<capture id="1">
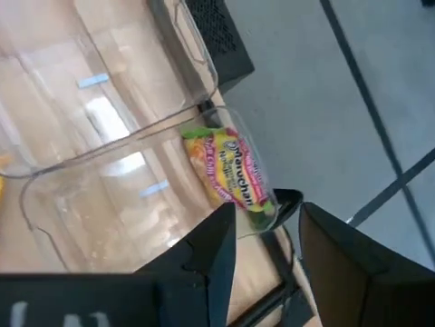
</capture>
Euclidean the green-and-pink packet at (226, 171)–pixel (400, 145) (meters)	1.88
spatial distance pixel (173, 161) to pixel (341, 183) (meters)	1.41
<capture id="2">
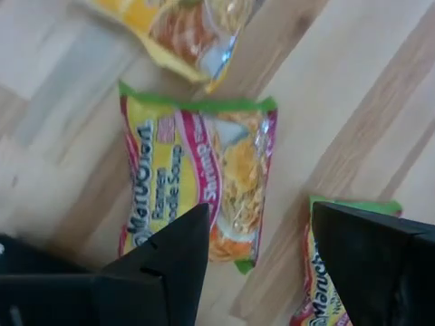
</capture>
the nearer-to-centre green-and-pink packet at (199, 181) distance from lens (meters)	0.20
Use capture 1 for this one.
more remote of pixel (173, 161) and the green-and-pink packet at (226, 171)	pixel (173, 161)
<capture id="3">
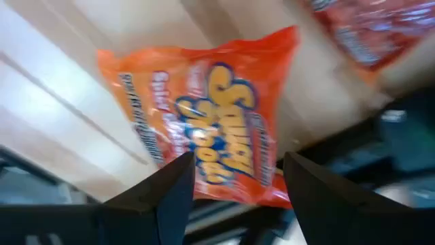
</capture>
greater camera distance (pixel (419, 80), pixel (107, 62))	pixel (419, 80)
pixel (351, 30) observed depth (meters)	0.11
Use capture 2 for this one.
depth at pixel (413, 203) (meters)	0.33
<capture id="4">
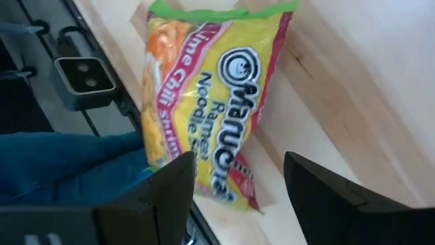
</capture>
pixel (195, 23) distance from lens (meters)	0.14
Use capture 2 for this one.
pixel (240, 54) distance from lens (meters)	0.23
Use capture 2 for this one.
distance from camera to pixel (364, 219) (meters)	0.08
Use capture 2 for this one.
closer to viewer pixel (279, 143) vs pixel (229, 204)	pixel (229, 204)
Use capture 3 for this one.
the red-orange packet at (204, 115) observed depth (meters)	0.13
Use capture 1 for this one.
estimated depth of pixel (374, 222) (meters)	1.70
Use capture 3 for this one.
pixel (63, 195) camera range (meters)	0.25
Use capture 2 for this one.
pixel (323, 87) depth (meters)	0.26
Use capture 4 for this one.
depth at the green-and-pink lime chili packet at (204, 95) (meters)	0.12
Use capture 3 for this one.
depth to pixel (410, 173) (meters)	0.17
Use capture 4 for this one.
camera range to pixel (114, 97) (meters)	0.23
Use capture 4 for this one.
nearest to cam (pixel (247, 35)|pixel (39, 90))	pixel (247, 35)
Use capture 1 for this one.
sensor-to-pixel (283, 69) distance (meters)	1.53
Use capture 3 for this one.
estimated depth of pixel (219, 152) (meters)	0.14
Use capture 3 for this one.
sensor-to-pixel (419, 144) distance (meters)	0.15
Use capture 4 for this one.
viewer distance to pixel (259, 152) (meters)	0.17
